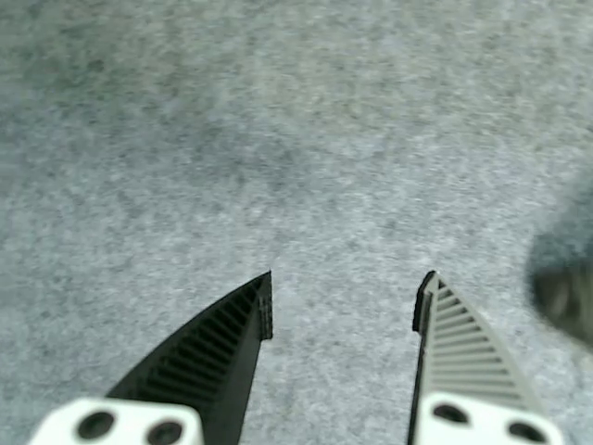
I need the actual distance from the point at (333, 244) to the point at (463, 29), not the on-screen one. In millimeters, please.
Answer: Approx. 93 mm
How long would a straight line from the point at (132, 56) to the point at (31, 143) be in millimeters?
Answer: Approx. 51 mm
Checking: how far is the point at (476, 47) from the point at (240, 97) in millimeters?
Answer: Approx. 89 mm
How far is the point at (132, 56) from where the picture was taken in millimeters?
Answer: Approx. 153 mm
